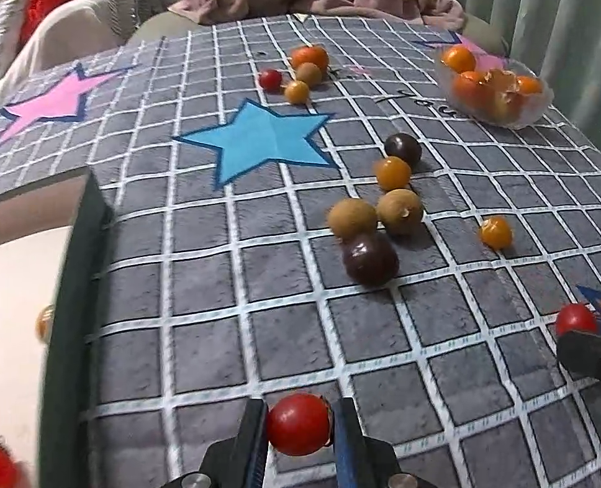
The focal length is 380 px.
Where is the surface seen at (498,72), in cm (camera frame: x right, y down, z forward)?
(18.2, -17.0, 30.2)

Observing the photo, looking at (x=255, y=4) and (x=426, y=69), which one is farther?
(x=255, y=4)

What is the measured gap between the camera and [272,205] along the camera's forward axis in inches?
9.30

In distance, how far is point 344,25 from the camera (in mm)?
535

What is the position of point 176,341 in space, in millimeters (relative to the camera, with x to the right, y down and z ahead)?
(-59, 45, 171)

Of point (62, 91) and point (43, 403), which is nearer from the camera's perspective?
point (43, 403)

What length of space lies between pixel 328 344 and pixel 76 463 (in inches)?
5.08

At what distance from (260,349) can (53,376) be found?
3.73 inches

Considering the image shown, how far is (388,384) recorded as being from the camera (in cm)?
15.7

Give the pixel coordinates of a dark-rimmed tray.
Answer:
[83, 284]

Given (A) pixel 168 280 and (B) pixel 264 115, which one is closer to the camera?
(A) pixel 168 280

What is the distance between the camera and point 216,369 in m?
0.162

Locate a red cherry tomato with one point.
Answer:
(298,424)

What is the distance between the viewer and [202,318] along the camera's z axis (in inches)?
7.11

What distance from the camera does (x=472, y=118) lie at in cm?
33.5

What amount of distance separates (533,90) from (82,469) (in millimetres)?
448

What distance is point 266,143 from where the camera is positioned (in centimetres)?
28.6

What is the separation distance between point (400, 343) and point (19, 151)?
40.2 centimetres

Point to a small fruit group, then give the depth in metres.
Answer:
(300, 71), 0.350 metres

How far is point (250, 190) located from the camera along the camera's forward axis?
24.8 centimetres
